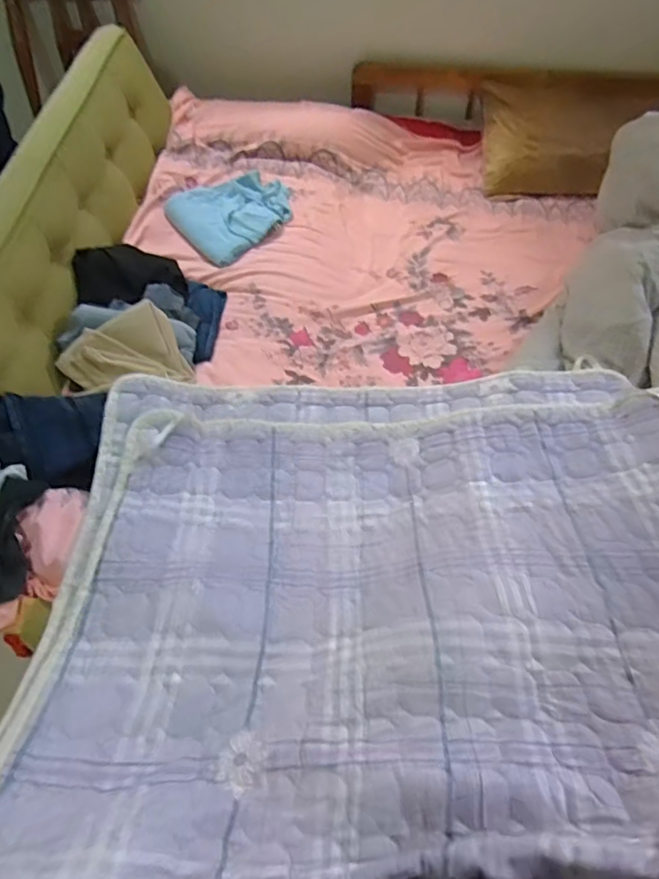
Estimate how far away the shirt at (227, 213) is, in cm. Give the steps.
Opposite edges: (191, 246), (279, 181)
Real size ≈ 29.7 cm
Size in pixels = √((279 − 191)² + (246 − 181)²) = 109 px
Focal length ≈ 550 px
Distance from the camera = focal length × real size ÷ size in pixels = 550 × 29.7 ÷ 109 = 149.9 cm
